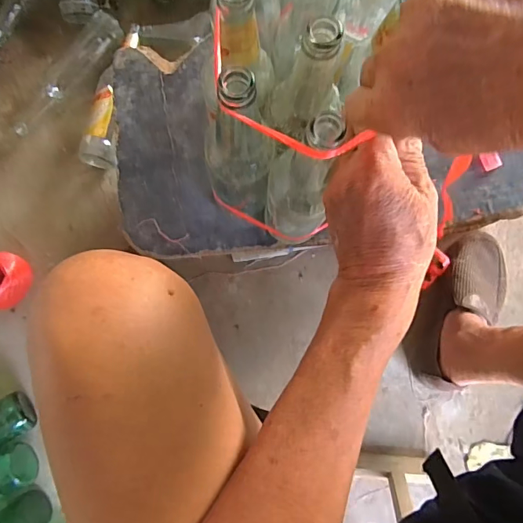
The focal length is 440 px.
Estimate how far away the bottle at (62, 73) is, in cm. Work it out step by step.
Edge pixels: (114, 18), (21, 136)
True size ≈ 27.5 cm
Size in pixels = √((114 - 21)² + (136 - 18)²) = 150 px
Distance = focal length × true size / size in pixels = 440 × 27.5 / 150 = 80.7 cm
